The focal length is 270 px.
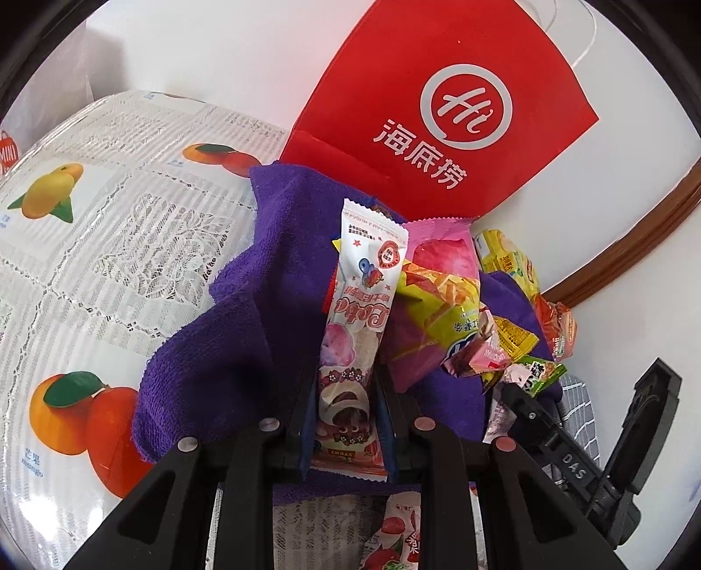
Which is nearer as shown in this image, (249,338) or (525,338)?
(249,338)

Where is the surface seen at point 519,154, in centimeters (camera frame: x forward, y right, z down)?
(19.0, 16.8, -14.6)

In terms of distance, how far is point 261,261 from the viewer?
0.129m

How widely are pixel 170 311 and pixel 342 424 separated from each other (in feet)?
0.348

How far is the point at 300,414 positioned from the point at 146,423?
0.218 feet

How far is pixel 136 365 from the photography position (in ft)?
0.328

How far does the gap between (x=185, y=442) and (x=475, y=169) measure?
11.40 inches

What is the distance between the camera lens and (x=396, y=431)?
7.4 centimetres

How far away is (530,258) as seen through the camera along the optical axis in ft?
1.572

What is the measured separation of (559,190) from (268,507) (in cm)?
54.0

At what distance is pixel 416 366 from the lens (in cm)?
13.6

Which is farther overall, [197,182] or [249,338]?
[197,182]

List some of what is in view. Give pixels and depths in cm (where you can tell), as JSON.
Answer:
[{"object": "fruit-print tablecloth", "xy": [88, 262]}, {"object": "long white-and-pink snack packet", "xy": [363, 280], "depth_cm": 10.8}, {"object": "purple towel", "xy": [246, 316], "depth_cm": 9.3}]

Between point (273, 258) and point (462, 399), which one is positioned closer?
point (273, 258)

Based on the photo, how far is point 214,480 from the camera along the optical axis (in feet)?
0.202

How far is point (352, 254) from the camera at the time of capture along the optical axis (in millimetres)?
108

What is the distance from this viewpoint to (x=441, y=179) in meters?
0.232

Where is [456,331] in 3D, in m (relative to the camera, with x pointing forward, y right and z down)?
(0.129, 0.057, 0.014)
